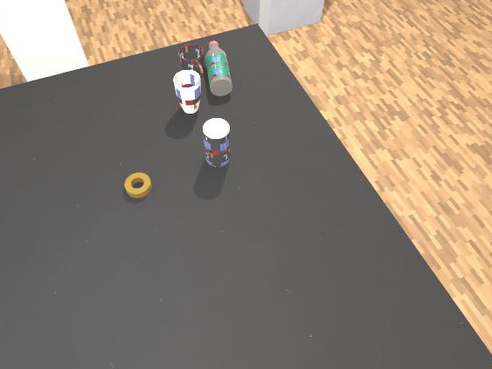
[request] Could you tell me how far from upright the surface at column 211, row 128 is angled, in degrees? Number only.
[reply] 90
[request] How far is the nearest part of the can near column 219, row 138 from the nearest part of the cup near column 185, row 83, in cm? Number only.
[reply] 12.6
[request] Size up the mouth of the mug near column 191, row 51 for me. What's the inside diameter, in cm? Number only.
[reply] 7.1
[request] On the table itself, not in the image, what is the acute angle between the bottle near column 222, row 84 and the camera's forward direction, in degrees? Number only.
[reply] 11
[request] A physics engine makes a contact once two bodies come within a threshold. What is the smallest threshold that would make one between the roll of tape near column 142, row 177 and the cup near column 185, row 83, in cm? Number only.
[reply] 23.0
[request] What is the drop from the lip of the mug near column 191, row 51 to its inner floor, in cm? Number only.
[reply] 7.5
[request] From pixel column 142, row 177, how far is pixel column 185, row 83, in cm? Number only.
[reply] 30.2
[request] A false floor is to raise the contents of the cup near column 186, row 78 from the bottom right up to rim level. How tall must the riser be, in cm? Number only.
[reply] 10.9
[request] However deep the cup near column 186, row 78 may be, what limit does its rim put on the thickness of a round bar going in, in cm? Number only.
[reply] 6.6
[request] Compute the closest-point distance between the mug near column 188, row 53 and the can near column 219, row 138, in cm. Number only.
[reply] 23.5
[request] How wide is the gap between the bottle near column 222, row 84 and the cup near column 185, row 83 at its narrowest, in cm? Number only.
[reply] 4.1
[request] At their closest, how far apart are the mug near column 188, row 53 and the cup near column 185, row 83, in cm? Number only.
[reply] 6.0
